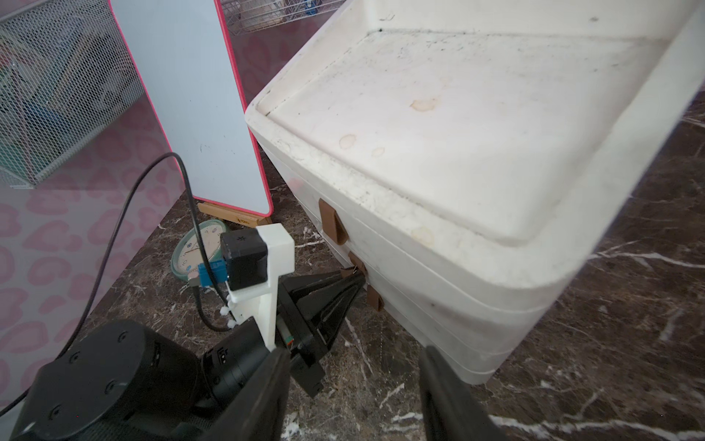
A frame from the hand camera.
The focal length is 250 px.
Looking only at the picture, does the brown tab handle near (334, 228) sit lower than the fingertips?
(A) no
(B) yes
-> A
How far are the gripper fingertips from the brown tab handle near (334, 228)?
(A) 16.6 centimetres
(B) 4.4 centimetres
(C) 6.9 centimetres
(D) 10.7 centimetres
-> D
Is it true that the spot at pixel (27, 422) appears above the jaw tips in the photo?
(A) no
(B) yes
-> A
